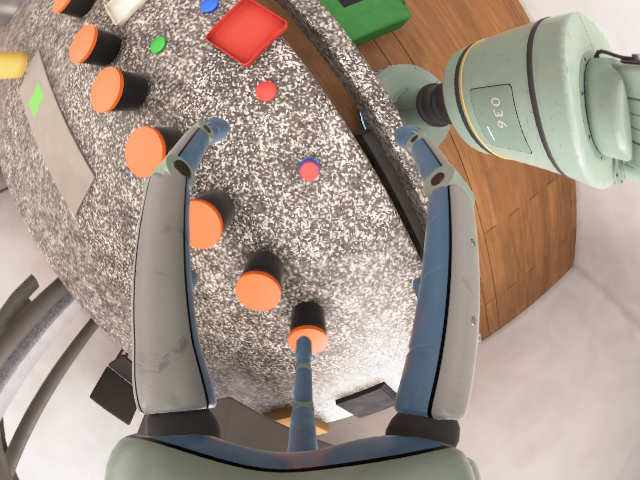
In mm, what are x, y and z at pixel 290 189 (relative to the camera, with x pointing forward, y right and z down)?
(525, -65, -112)

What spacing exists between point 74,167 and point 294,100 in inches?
27.00

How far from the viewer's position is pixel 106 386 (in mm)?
1235

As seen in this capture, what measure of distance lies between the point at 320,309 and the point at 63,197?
923mm

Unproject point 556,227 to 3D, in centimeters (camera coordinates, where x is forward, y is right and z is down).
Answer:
(148.5, 220.2, -11.6)

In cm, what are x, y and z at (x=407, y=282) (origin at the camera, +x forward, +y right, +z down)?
(64.7, 24.7, 12.0)

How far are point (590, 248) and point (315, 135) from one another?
2.93 meters

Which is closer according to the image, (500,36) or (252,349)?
(500,36)

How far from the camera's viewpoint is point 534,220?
144.5cm

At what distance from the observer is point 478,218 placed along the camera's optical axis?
142.1cm

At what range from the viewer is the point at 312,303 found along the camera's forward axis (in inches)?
25.33

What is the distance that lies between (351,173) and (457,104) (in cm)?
28.5

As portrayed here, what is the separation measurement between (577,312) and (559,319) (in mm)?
237

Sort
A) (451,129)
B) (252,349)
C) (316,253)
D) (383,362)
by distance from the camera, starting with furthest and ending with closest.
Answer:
1. (451,129)
2. (383,362)
3. (252,349)
4. (316,253)

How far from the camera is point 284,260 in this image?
600 millimetres

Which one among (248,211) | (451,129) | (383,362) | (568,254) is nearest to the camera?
(248,211)

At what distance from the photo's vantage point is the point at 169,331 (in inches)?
1.44

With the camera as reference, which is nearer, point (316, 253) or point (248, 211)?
point (248, 211)

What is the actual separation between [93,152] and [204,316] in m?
0.61

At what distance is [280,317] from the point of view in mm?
681

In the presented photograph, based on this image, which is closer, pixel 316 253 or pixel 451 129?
pixel 316 253

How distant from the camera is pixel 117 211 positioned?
516 millimetres

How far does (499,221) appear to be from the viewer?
143.7 centimetres
